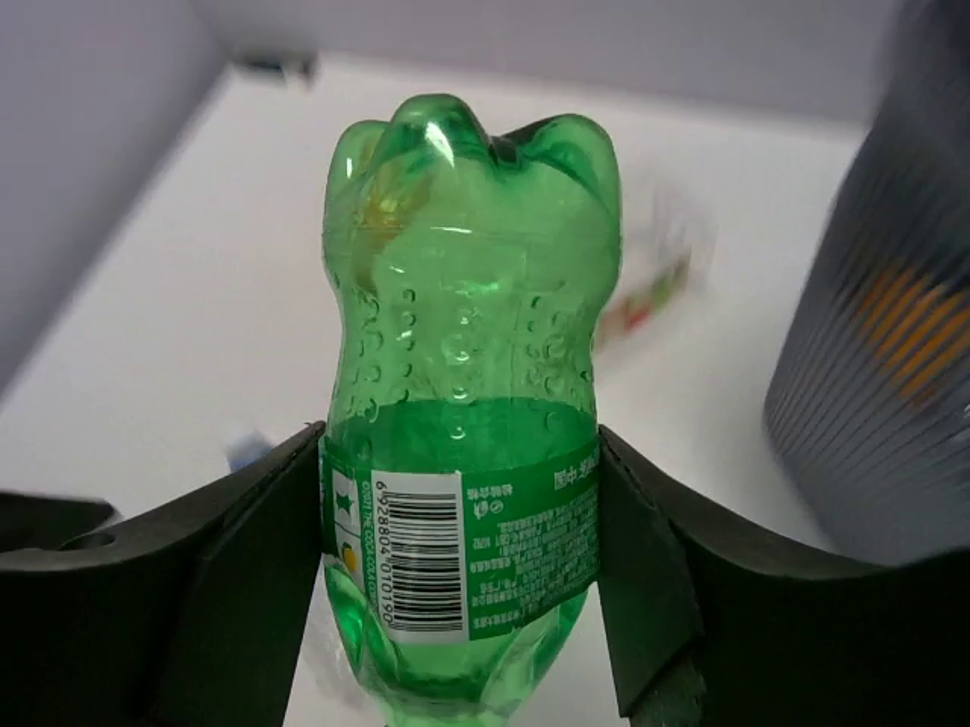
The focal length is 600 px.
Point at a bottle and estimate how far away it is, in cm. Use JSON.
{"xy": [473, 243], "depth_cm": 9.8}
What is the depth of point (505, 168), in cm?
9.9
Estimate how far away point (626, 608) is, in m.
0.107
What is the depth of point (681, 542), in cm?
7.9
